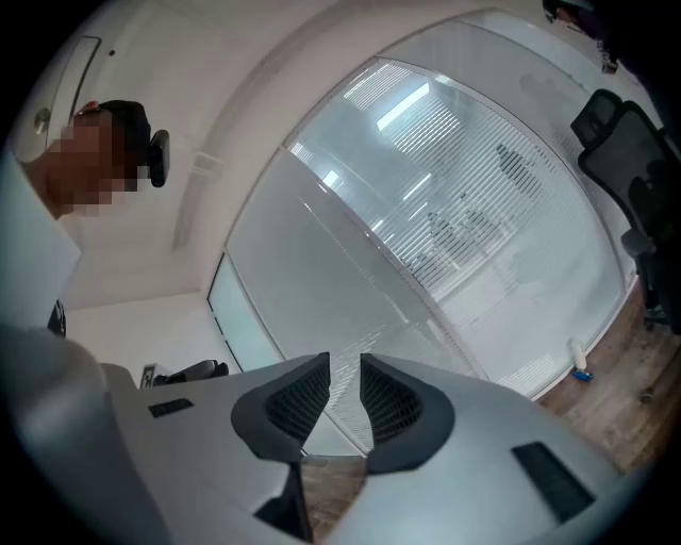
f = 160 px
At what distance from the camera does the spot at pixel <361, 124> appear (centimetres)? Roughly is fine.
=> The spot at pixel <361, 124> sits about 73 centimetres away.
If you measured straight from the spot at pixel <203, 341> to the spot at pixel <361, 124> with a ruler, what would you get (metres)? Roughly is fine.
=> The distance is about 2.47 metres.
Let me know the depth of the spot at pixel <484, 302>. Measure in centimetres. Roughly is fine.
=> Estimated at 57 centimetres.
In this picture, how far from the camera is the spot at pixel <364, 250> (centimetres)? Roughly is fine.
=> Around 80 centimetres.
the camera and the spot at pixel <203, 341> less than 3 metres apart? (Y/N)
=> Y
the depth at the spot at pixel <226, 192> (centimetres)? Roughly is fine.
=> The camera is 134 centimetres from the spot at pixel <226, 192>.
